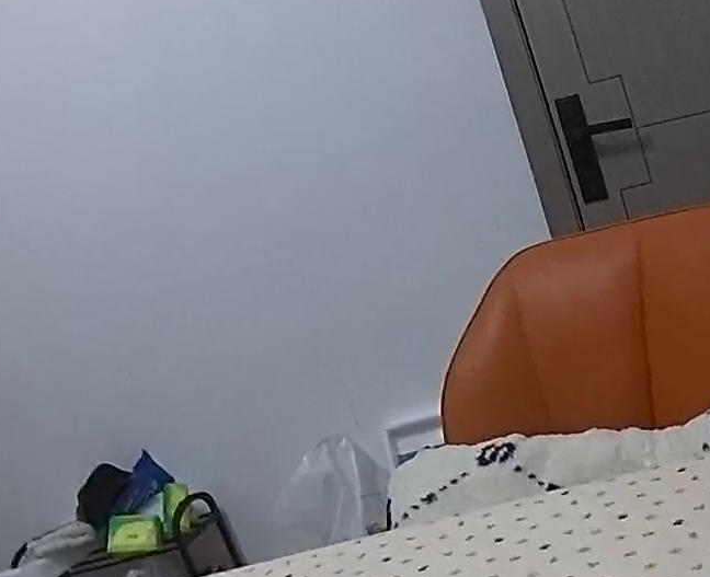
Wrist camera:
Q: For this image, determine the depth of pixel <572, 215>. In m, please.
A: Approximately 1.70 m
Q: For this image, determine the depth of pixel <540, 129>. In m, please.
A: Approximately 1.70 m
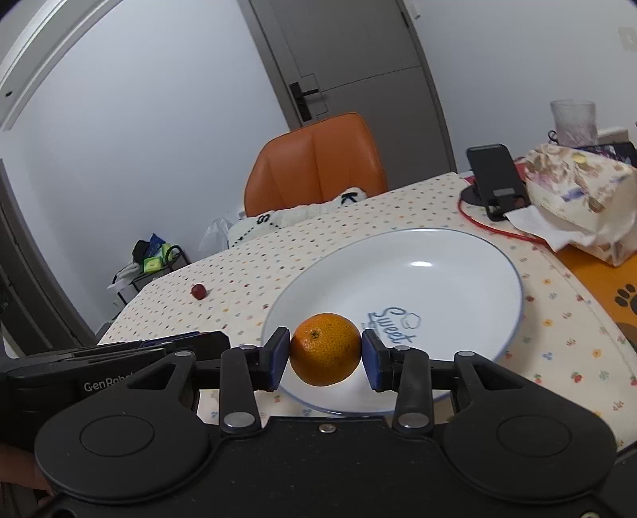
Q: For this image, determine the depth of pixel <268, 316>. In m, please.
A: Approximately 0.25 m
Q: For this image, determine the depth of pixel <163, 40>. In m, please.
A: Approximately 1.21 m
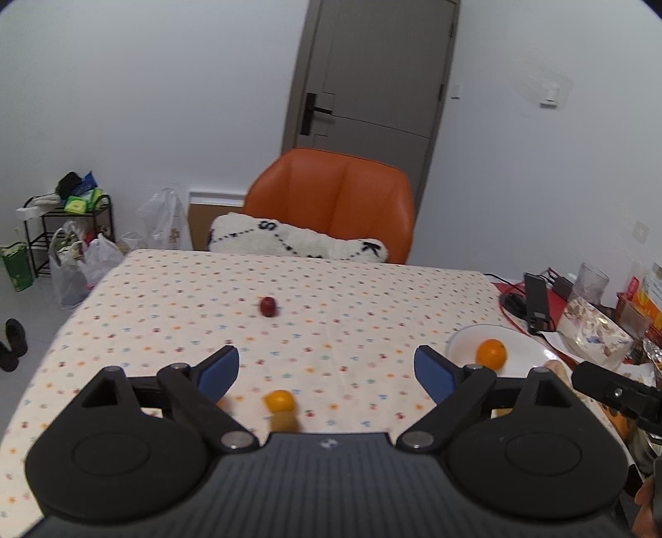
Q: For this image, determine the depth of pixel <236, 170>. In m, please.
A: Approximately 1.54 m
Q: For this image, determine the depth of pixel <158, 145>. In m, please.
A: Approximately 1.37 m
